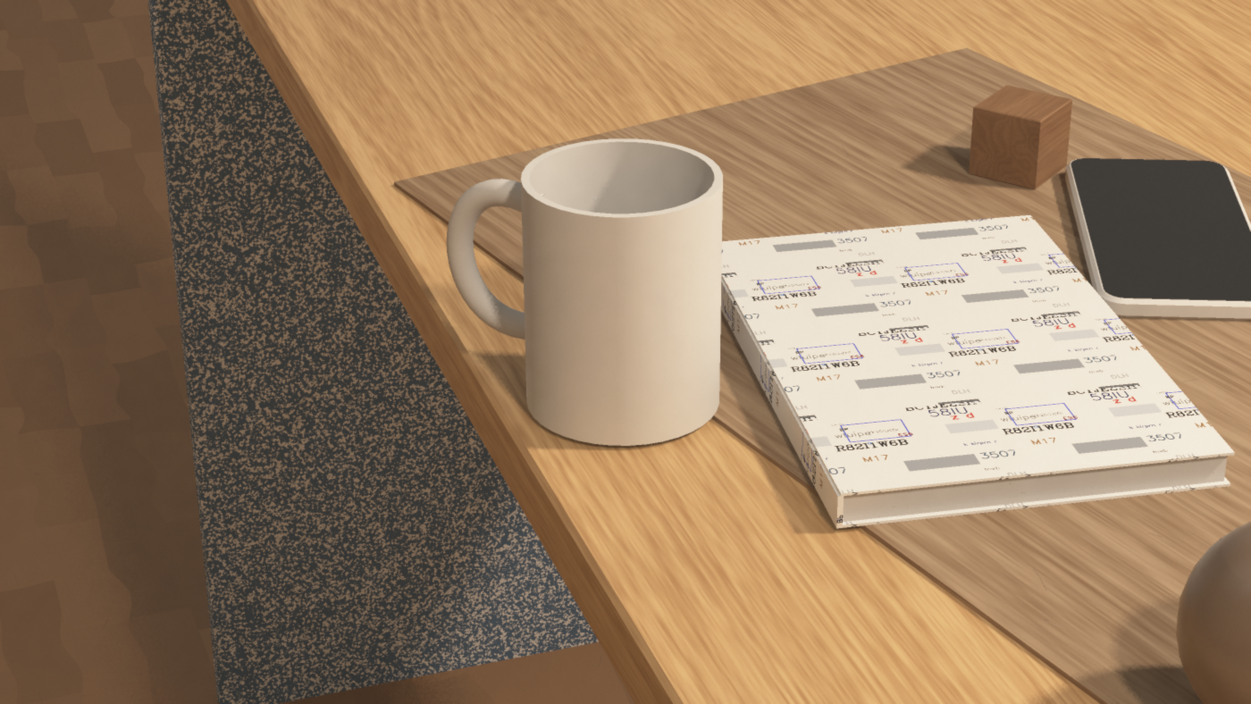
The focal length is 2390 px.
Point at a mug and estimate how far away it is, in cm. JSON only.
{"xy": [609, 287], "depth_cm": 82.1}
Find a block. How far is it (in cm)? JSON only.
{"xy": [1020, 137], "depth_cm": 104.5}
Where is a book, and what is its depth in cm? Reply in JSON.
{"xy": [957, 373], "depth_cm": 86.8}
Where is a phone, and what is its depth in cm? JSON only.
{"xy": [1163, 237], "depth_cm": 98.7}
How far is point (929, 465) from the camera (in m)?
0.808
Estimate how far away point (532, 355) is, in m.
0.856
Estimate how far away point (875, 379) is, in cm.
86.5
